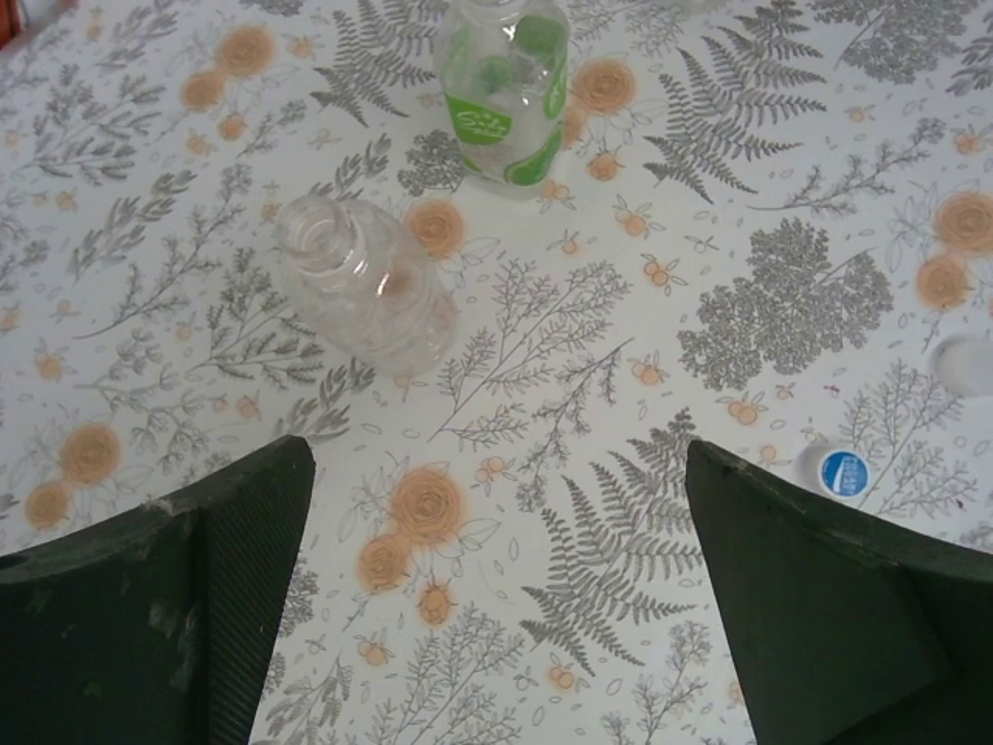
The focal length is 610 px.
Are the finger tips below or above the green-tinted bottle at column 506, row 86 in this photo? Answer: below
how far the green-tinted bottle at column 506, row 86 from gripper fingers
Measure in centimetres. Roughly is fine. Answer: 20
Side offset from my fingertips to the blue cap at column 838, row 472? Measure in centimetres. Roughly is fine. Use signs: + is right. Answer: +19
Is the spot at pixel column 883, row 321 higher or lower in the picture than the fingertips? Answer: higher
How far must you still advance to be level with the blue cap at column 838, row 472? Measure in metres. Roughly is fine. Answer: 0.09
